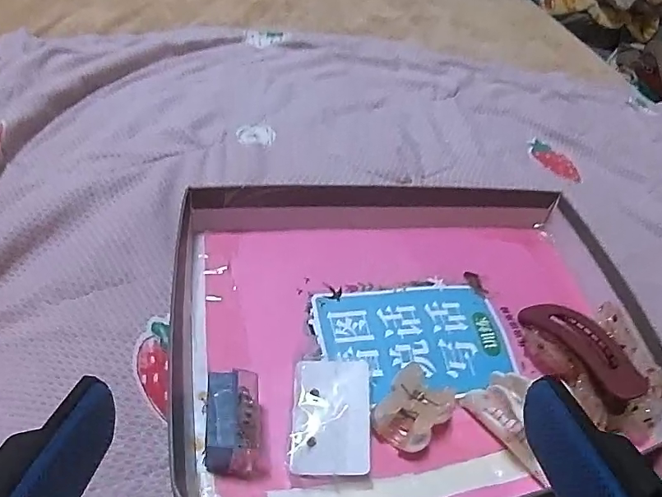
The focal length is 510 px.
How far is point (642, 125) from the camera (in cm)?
61.8
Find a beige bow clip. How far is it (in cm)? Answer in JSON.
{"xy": [412, 416], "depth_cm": 24.7}
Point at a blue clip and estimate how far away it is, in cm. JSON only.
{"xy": [231, 420], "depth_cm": 22.5}
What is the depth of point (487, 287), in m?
0.352
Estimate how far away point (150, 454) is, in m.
0.236
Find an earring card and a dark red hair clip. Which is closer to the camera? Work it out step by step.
Earring card: pixel (331, 420), depth ≈ 25.1 cm
Dark red hair clip: pixel (580, 350), depth ≈ 27.7 cm
Depths: 25.1 < 27.7
Closer: earring card
